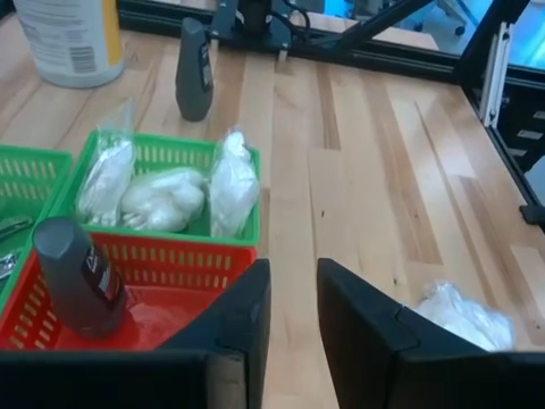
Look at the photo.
1. The gripper needs to line up with the small dark bottle @ (80,278); what side-to-side move does that take, in inches? Positive means right.
-4.5
2. How much farther forward along the gripper's pointing direction is the small dark bottle @ (80,278) than the fingertips, in inches?
3.3
3. In the image, to point at the small dark bottle @ (80,278), up or down for the end effector?
down
